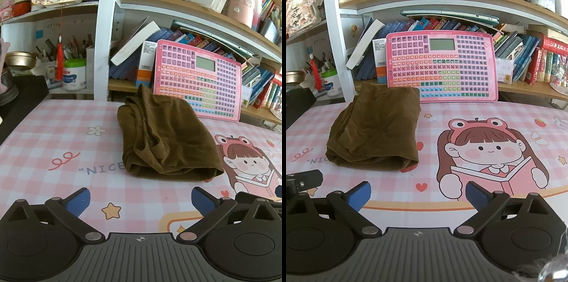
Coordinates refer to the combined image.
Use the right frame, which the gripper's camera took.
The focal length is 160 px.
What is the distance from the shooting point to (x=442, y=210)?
0.652 ft

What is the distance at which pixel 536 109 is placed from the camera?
1.380 feet

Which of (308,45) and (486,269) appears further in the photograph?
(308,45)

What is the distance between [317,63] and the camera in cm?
55.9

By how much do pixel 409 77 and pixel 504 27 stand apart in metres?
0.363

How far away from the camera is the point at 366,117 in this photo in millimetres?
302

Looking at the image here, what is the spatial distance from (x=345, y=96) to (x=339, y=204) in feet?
1.617

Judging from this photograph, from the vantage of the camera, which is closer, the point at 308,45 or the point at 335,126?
the point at 335,126

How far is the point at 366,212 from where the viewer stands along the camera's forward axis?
196 millimetres

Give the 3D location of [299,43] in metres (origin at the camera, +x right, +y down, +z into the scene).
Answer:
(-0.659, -0.529, 0.533)

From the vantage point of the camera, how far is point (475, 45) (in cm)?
39.6

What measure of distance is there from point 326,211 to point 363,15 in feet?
2.449

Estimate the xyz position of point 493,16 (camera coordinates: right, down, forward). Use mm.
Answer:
(189, -340, 320)

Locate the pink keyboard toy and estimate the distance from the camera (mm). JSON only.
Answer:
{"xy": [442, 67], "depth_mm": 411}

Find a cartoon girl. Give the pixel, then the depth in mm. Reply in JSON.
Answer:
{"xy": [486, 152], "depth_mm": 282}

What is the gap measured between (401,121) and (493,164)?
171 millimetres

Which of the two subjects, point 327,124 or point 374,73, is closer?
point 327,124

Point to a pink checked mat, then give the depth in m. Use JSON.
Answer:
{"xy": [488, 113], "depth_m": 0.391}

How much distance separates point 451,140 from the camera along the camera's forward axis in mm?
311

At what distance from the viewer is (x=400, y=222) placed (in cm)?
18.6
